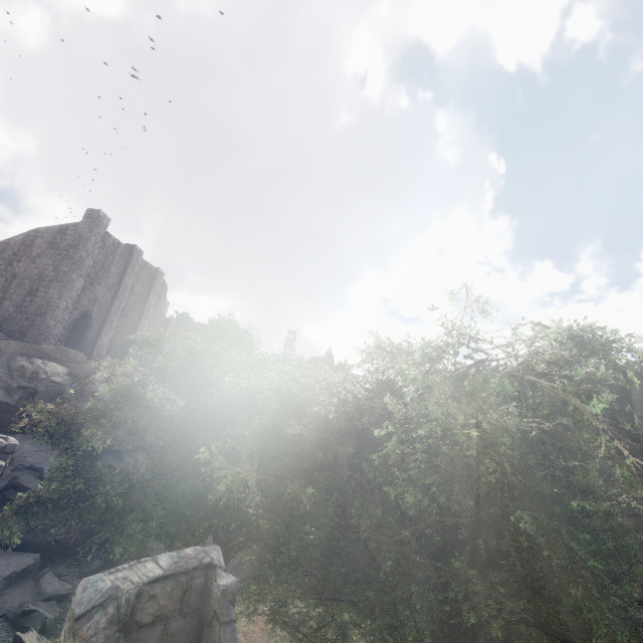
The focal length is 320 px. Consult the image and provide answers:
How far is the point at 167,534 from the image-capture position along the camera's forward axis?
10062 millimetres

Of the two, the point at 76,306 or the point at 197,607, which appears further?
the point at 76,306

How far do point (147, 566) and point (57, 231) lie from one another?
109ft

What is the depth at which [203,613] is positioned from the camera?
119 inches

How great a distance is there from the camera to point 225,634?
9.45 feet

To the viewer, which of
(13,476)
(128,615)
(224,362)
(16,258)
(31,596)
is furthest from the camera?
(16,258)

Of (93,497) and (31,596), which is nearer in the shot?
(93,497)

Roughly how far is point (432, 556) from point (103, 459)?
18100 millimetres

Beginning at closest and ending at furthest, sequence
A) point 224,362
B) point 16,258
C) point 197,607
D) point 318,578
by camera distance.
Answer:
point 197,607 → point 318,578 → point 224,362 → point 16,258

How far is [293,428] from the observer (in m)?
5.72

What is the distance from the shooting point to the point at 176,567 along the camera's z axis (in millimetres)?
2957

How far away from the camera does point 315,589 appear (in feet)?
18.1

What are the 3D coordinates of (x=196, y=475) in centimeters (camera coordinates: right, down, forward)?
(-326, 401, 837)

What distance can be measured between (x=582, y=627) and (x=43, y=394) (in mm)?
24196

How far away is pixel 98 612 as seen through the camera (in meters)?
2.47

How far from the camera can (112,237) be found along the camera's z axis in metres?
29.2

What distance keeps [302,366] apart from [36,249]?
27.5 m

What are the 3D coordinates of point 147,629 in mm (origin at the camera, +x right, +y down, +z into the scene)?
(-1472, 2600, 2715)

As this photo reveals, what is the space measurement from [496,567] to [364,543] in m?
2.88

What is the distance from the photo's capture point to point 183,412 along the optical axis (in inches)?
443

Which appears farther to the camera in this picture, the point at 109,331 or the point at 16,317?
the point at 109,331

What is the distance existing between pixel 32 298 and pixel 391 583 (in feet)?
103

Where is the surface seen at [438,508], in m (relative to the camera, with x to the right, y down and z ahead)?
(2.40, 3.84, 6.59)
